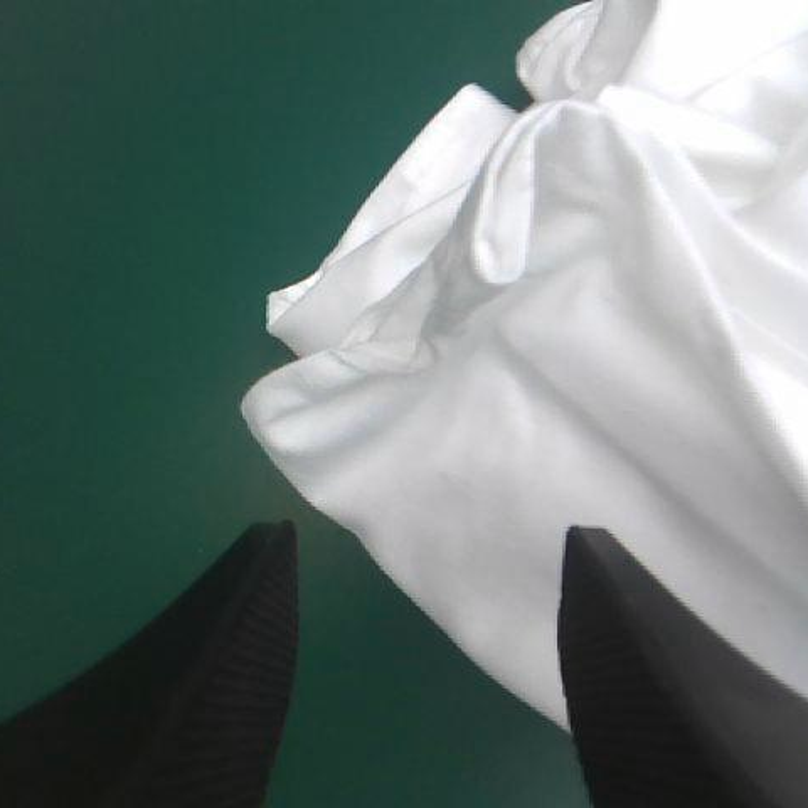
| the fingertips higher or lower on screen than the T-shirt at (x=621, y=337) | lower |
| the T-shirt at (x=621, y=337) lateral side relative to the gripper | right |
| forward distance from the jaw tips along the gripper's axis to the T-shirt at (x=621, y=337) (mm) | 108 |
